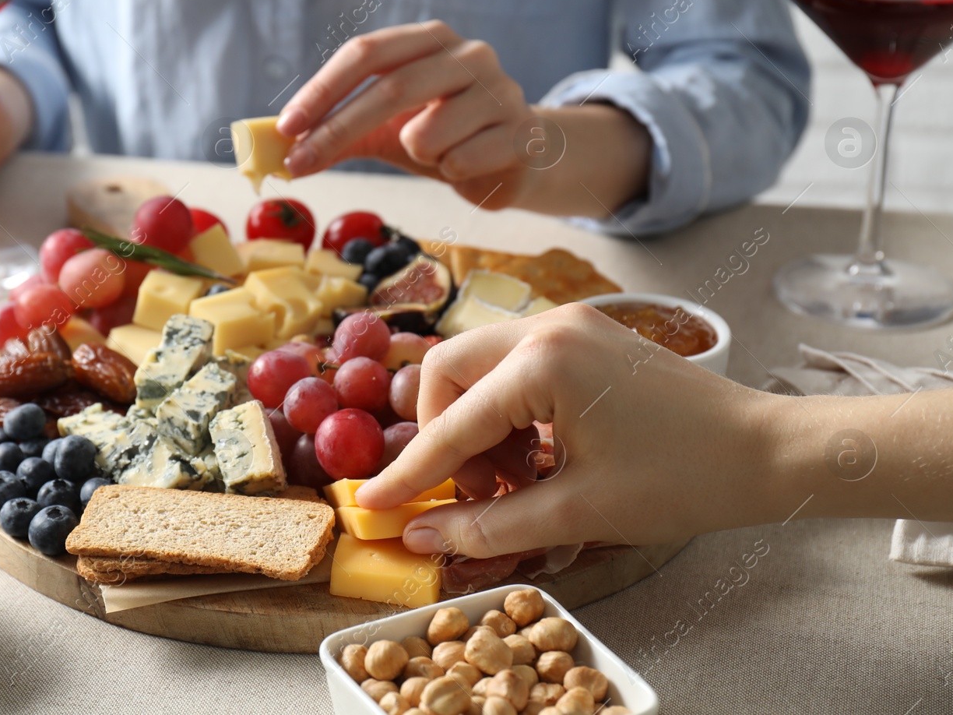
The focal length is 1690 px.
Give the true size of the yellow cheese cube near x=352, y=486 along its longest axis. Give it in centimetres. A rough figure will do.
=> I make the yellow cheese cube near x=352, y=486 about 5 cm.
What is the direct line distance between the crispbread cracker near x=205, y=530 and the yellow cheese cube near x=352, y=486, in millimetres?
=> Around 61 mm.
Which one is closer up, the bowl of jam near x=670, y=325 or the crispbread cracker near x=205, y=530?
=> The crispbread cracker.
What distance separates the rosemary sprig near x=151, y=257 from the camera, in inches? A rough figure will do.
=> 33 in or so.
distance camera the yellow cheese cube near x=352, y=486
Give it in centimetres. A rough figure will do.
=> 67 cm or so.
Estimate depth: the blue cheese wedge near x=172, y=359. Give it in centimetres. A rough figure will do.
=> Around 75 cm.
